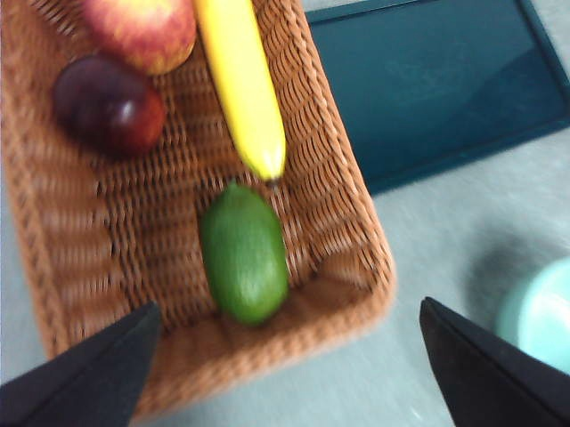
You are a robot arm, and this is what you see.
Looking at the dark red fruit located at <107, 101> and the banana located at <240, 84>, the one further back is the banana.
Looking at the point at <484, 341> and the apple located at <142, 31>, the one further back is the apple located at <142, 31>.
Looking at the basket located at <347, 228> and the point at <540, 148>, the one further back is the point at <540, 148>.
Looking at the point at <53, 294> and the point at <59, 47>, the one further back is the point at <59, 47>.
Looking at the point at <87, 382> and the point at <533, 233>, the one further back is the point at <533, 233>.
The 3D distance between the dark red fruit located at <107, 101> and the point at <540, 148> comes to 34.8 centimetres.
